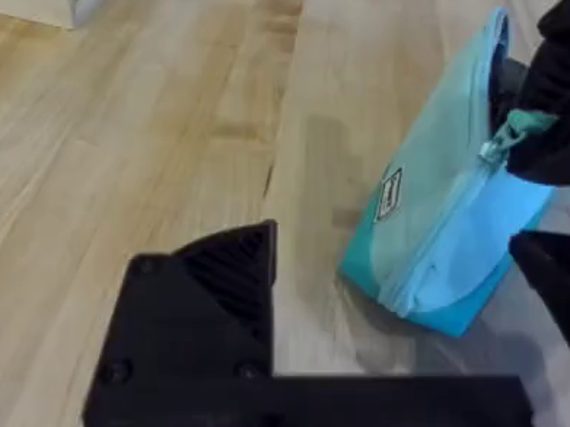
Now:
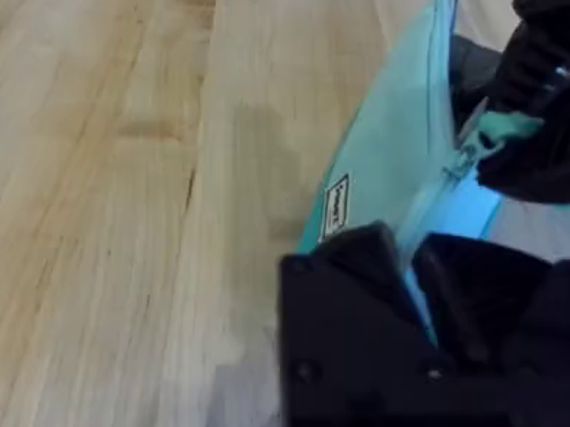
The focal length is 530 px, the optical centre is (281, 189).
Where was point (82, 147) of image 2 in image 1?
[183, 143]
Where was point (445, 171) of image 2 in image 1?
[479, 158]
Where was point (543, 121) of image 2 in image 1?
[558, 117]
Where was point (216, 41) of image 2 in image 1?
[296, 63]
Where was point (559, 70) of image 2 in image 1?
out of view
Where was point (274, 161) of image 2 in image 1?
[340, 162]
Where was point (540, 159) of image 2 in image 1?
[551, 145]
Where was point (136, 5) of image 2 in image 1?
[230, 32]
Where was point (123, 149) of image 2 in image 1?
[215, 146]
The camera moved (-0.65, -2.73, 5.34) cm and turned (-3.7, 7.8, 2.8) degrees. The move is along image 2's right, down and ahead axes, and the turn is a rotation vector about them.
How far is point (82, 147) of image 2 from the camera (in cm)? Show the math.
Match in image 1: (183, 143)
Lens distortion: small
Without the rotation = (183, 143) rotated by (3.7, -7.8, -2.8) degrees = (102, 113)
Disparity in y = 113 − 147 = -34 px
Pixels from centre = 113 − 189 = -76 px
Depth = (focal length × move down − pixels from centre × move ahead) ÷ disparity = (530 × (-2.73) − (-76) × 5.34) ÷ (-34) = (-1446.9 − (-405.84)) ÷ (-34) = -1041.06 ÷ (-34) = 30.6 cm
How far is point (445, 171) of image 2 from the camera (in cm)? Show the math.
Match in image 1: (479, 158)
Lens distortion: small
Without the rotation = (479, 158) rotated by (3.7, -7.8, -2.8) degrees = (399, 118)
Disparity in y = 118 − 171 = -53 px
Pixels from centre = 118 − 189 = -71 px
Depth = (focal length × move down − pixels from centre × move ahead) ÷ disparity = (530 × (-2.73) − (-71) × 5.34) ÷ (-53) = (-1446.9 − (-379.14)) ÷ (-53) = -1067.76 ÷ (-53) = 20.1 cm
